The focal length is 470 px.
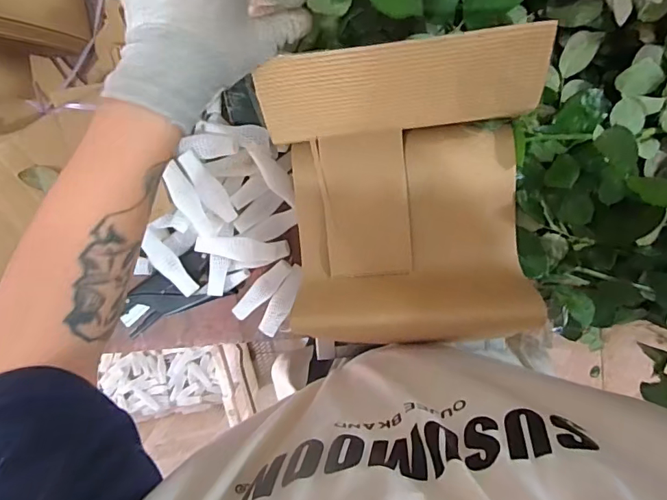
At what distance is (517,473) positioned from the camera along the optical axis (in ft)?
0.808

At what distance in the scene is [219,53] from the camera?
295mm

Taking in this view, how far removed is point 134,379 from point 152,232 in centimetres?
116.7

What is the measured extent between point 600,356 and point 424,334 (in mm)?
1269

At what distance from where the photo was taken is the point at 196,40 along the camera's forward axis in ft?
0.942

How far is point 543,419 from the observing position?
28.2 cm

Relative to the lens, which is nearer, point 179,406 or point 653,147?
point 653,147

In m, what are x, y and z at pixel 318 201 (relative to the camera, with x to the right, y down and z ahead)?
(-0.015, -0.047, 0.459)

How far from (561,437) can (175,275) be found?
43.9 centimetres

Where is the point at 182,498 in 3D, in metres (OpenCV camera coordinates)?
(-0.090, 0.149, 0.282)

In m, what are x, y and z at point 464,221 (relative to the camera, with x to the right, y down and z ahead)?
(0.127, -0.028, 0.454)

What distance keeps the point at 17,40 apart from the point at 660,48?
68.0 cm

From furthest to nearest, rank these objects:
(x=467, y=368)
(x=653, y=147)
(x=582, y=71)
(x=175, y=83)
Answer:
1. (x=582, y=71)
2. (x=653, y=147)
3. (x=467, y=368)
4. (x=175, y=83)

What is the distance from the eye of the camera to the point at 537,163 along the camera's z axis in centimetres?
44.6

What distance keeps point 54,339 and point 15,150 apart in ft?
0.991

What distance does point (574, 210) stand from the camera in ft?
1.448

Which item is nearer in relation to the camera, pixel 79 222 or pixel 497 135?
pixel 79 222

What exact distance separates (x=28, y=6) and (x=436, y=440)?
0.584 metres

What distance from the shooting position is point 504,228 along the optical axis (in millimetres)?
450

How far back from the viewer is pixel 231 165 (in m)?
0.534

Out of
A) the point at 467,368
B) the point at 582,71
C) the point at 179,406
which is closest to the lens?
the point at 467,368

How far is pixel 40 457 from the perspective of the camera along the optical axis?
0.247 metres
